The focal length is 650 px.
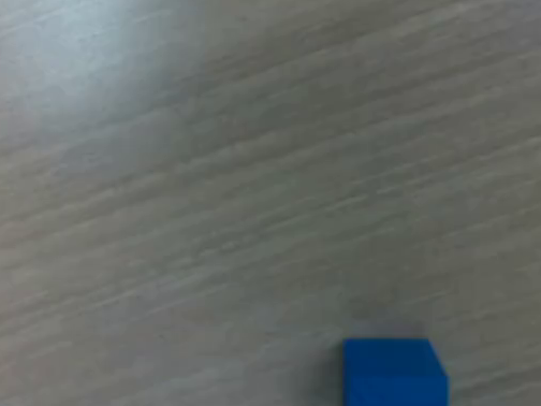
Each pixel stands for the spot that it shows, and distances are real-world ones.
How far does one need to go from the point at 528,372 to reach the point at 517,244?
38 mm

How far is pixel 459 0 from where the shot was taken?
0.178 m

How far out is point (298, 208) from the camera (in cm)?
18.8

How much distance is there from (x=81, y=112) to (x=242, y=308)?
7.3 cm

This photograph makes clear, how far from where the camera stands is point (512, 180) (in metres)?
0.184

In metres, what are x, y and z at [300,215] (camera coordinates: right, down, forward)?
(0.009, 0.004, 0.188)

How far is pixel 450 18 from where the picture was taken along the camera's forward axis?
0.588 ft

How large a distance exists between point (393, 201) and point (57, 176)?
0.317 feet

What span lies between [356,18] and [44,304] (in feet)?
0.400

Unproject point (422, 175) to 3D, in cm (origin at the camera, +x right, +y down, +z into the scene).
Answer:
(4.3, -0.8, 18.5)

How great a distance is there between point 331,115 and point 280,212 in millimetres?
31

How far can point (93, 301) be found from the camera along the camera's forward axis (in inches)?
7.67

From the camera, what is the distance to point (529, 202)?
0.606 ft

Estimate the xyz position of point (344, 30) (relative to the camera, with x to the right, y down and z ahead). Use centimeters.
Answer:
(2.0, -4.7, 18.1)

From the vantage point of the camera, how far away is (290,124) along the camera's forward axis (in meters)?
0.185

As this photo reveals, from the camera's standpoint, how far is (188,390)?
197mm

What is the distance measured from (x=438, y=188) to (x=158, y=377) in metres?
0.099

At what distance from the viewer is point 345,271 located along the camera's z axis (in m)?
0.190
